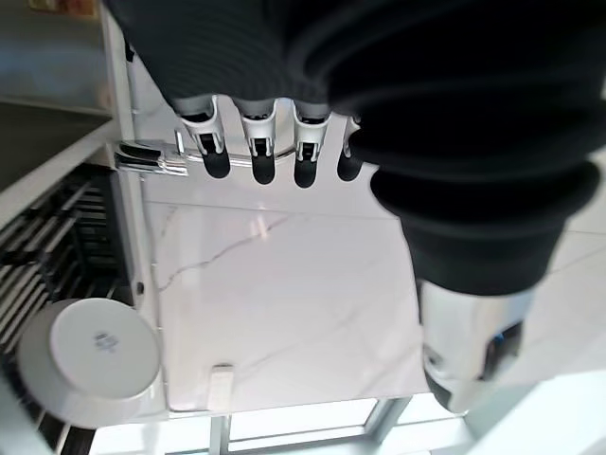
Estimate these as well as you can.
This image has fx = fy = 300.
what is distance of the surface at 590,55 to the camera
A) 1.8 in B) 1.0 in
A)
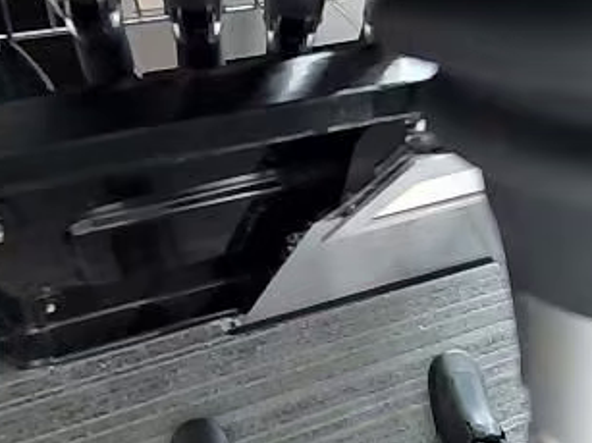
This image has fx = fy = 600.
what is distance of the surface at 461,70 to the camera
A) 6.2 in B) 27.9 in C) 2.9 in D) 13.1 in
C)
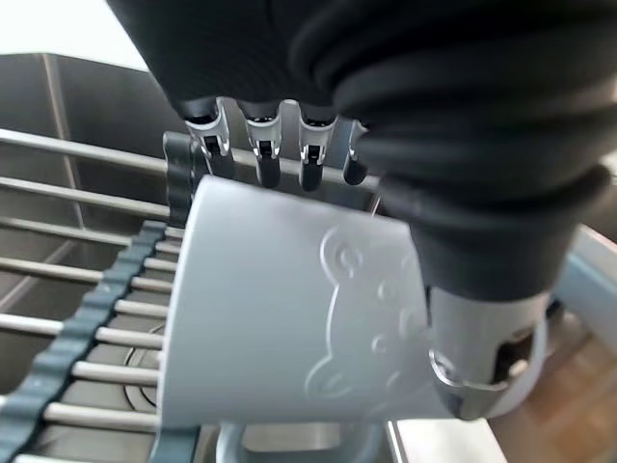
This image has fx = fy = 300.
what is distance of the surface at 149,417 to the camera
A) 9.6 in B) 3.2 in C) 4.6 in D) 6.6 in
C)
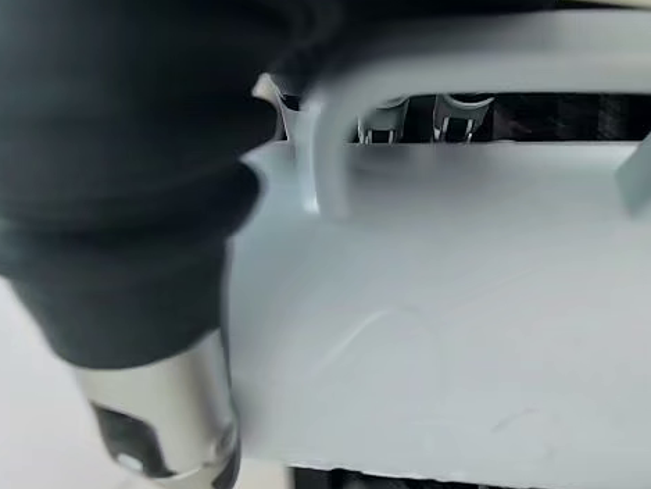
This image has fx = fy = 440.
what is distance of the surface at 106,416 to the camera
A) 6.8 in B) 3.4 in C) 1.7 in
B)
